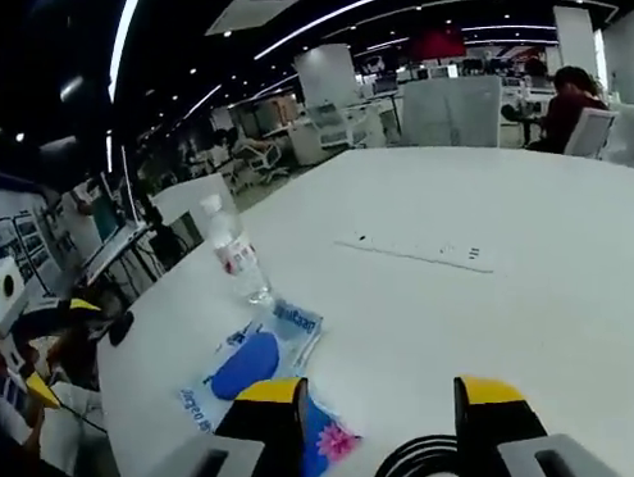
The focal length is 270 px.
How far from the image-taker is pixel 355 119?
119.78 inches

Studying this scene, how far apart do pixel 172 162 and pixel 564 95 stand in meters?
6.00

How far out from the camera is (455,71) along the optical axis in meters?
2.40

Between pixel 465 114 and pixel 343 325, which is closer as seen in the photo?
pixel 343 325

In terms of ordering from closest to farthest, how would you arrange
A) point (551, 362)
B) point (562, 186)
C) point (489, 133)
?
1. point (551, 362)
2. point (562, 186)
3. point (489, 133)

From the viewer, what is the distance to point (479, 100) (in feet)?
2.49

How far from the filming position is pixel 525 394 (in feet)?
0.53

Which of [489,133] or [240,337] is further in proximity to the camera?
[489,133]

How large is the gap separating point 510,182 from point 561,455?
2.049 ft

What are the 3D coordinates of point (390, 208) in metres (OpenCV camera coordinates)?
(0.153, -0.065, 0.558)

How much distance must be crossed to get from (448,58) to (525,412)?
341.7cm

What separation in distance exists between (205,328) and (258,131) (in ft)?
18.70

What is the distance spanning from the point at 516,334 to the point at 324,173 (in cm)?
82.7

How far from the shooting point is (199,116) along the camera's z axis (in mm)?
5068

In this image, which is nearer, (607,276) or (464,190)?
(607,276)

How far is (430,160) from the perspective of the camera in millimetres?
750

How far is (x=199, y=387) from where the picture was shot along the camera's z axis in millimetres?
299

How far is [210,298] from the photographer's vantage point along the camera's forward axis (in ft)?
1.64

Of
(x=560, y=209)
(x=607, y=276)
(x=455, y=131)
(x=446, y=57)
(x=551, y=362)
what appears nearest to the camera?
(x=551, y=362)

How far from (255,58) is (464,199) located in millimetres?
5686

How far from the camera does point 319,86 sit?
4588 millimetres

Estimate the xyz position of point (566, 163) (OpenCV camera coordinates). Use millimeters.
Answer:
(677, -238, 497)

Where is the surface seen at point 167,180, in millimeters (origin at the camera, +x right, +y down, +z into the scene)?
(-3153, -1223, 4905)
